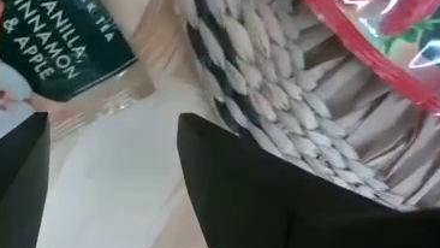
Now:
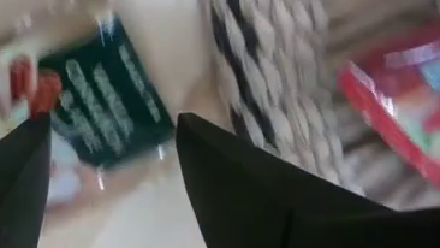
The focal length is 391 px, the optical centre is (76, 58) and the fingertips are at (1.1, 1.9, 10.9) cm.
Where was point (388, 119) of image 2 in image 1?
[349, 24]
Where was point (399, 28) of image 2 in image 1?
out of view
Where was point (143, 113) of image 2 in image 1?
[96, 36]
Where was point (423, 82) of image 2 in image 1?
out of view
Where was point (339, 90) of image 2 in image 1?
out of view
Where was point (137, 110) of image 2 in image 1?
[89, 33]
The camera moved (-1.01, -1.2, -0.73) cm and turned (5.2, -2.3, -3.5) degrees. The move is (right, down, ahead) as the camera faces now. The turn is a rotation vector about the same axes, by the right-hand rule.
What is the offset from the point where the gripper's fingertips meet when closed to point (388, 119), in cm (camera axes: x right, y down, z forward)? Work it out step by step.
Match in image 1: (349, 24)
Lens distortion: small
With the camera's turn undone = (349, 24) rotated by (-5.2, 2.3, 3.5) degrees = (373, 77)
Shift in y = 77 - 119 = -42 px
Pixels from centre = 77 - 58 = 19 px
Depth = (focal length * move down - pixels from centre * move ahead) / shift = (391 * (-1.2) - 19 * (-0.73)) / (-42) = (-469.2 - (-13.87)) / (-42) = -455.33 / (-42) = 10.8 cm
Right of the camera = (x - centre x) * depth / focal length = (388 - 76) * 10.8 / 391 = 8.6 cm
Down from the camera = (y - centre y) * depth / focal length = (119 - 58) * 10.8 / 391 = 1.7 cm
From the fingertips = (right, down, depth) - fingertips = (8.6, 1.7, 10.8) - (1.1, 1.9, 10.9) = (7.5, -0.2, -0.1) cm
Is that point where the fingertips would close? no
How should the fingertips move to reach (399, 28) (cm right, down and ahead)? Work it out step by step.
Match in image 1: out of view, so can't triangulate
Depth by eye: about 10.4 cm
Right of the camera = (x - centre x) * depth / focal length = (399 - 76) * 10.4 / 391 = 8.6 cm
Down from the camera = (y - centre y) * depth / focal length = (28 - 58) * 10.4 / 391 = -0.8 cm
From the fingertips = (right, down, depth) - fingertips = (8.6, -0.8, 10.4) - (1.1, 1.9, 10.9) = (7.5, -2.7, -0.5) cm
Is that point where the fingertips would close? no
